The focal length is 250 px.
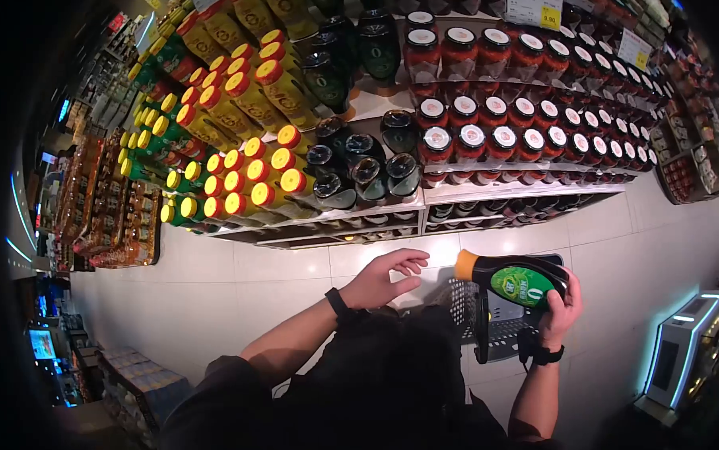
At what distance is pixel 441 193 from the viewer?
655mm

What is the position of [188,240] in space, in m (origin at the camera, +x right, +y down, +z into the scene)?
(-1.674, 0.127, 1.969)

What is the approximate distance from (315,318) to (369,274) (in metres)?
0.117

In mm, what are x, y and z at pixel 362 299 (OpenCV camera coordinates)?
(4, 118, 382)

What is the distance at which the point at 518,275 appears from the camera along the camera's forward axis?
323mm

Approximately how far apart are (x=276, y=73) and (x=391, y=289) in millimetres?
453

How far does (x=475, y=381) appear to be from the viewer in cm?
123.9

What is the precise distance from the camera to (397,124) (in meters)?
0.495

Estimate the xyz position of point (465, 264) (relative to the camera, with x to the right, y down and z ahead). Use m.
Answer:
(0.182, 0.068, 0.394)

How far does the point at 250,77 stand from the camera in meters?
0.441

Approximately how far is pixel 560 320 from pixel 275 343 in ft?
1.493

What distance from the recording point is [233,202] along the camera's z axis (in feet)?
1.802

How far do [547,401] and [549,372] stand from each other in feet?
0.192

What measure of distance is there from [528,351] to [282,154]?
656mm

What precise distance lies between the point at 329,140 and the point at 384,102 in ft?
0.552

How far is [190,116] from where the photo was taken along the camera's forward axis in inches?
17.99

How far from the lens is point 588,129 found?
0.394 m

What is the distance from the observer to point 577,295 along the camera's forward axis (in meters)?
0.269
